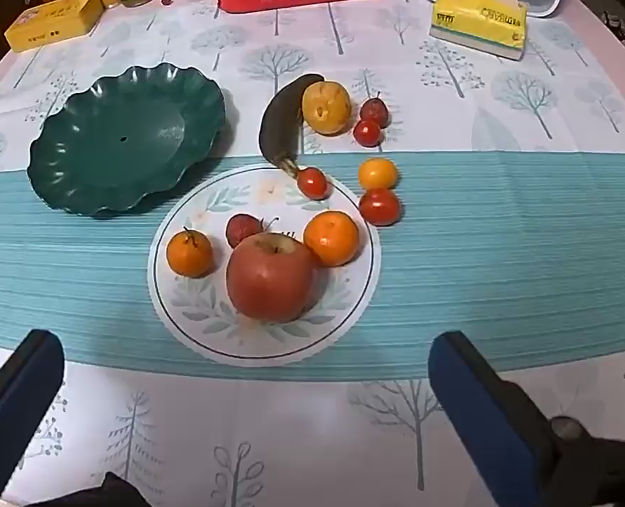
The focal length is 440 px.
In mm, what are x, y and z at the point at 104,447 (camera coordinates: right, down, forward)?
(-154, 157, 287)

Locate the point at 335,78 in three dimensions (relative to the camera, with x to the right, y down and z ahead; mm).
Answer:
(32, -212, 501)

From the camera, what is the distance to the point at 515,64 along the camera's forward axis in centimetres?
51.1

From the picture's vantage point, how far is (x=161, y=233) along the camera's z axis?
39.1cm

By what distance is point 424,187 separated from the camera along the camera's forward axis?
1.339ft

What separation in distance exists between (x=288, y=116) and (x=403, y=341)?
251 millimetres

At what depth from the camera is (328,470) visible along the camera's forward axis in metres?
0.282

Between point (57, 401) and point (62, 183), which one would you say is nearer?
point (57, 401)

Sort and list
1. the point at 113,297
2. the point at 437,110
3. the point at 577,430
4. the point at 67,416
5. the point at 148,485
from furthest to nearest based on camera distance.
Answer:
1. the point at 437,110
2. the point at 113,297
3. the point at 67,416
4. the point at 148,485
5. the point at 577,430

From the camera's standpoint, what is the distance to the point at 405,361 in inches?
12.72

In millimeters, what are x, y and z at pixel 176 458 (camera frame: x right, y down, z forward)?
(-94, 155, 286)

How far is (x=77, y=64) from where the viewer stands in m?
0.566

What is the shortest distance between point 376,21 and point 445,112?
0.218m

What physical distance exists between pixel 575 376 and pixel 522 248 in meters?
0.127

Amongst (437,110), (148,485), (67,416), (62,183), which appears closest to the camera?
(148,485)

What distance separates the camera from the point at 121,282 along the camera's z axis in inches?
14.34

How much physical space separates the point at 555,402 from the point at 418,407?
4.59 inches

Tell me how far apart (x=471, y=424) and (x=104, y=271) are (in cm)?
35.8

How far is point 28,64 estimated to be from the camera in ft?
1.937

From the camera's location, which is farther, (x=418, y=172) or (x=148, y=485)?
(x=418, y=172)

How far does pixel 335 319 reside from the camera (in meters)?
0.344

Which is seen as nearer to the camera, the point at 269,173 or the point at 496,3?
the point at 269,173

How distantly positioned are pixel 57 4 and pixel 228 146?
21.89 inches
